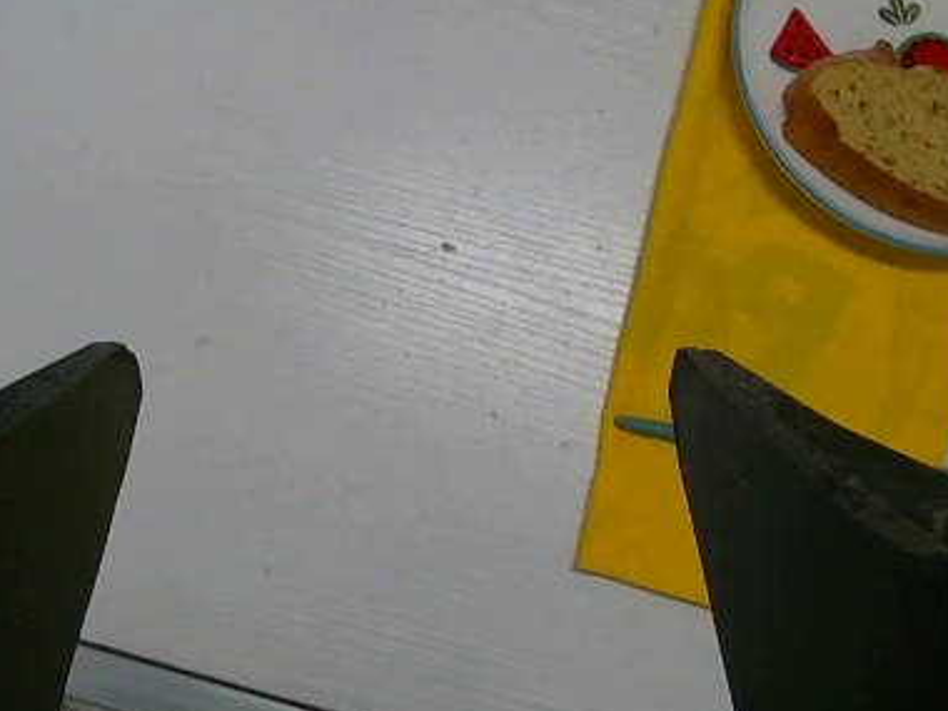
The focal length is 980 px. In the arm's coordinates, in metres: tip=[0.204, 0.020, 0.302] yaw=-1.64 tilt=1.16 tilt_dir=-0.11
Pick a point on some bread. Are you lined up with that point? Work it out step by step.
Bread: at (921, 143)
Going straight down, the gripper lands at: (367, 475)
Gap right in the picture ≈ 0.249 m
Gap up in the picture ≈ 0.148 m
Picture right, in the arm's axes = (cos(yaw), sin(yaw)) = (cos(-1.64), sin(-1.64)) = (-0.069, -0.998)
Picture up, in the arm's axes = (-sin(yaw), cos(yaw)) = (0.998, -0.069)
Move = gap right · picture right + gap up · picture up = 0.249 · (-0.069, -0.998) + 0.148 · (0.998, -0.069) = (0.131, -0.259) m
New position = tip + move = (0.204, 0.020) + (0.131, -0.259) = (0.335, -0.239) m
Distance to move = √(0.131² + (-0.259)²) = 0.290 m
Lined up (within 0.02 m)? 0.290 ≥ 0.02, so no
